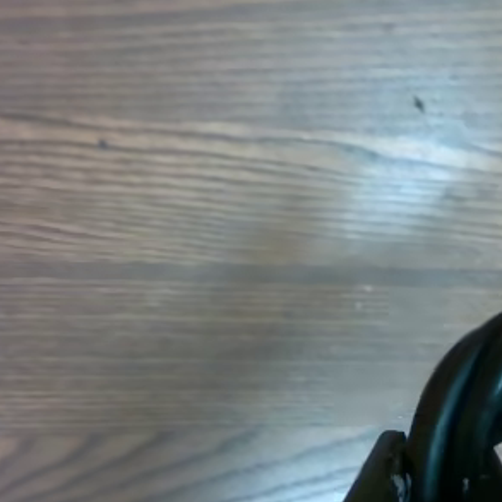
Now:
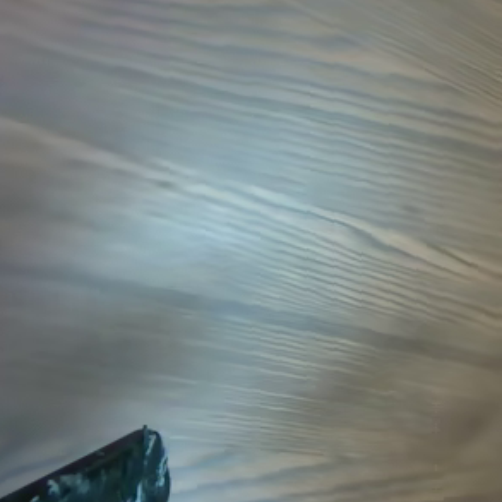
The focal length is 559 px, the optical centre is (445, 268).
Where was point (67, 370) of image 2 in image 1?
[56, 367]
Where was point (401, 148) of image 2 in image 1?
[385, 23]
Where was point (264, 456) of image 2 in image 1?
[294, 432]
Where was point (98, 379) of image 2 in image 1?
[89, 372]
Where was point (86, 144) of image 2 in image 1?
[1, 120]
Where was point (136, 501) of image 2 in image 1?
on the gripper
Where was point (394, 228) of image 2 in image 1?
[398, 133]
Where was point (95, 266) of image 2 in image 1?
[50, 253]
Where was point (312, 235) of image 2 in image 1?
[290, 165]
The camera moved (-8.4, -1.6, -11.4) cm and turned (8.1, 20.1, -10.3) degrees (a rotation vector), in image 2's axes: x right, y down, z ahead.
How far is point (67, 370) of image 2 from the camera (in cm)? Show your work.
Match in image 1: (56, 367)
Lens distortion: too large to triangulate
Depth by eye ≈ 30.2 cm
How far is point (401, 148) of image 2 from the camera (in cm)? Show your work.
Match in image 1: (385, 23)
Lens distortion: small
With the camera's turn undone = (385, 23) rotated by (-8.1, -20.1, 10.3) degrees = (222, 70)
Shift in x = 222 − 401 = -179 px
Pixels from centre = 222 − 445 = -223 px
Depth = (focal length × move right − pixels from centre × move ahead) / shift = (559 × (-8.4) − (-223) × (-11.4)) / (-179) = (-4695.6 − 2542.2) / (-179) = -7237.8 / (-179) = 40.4 cm
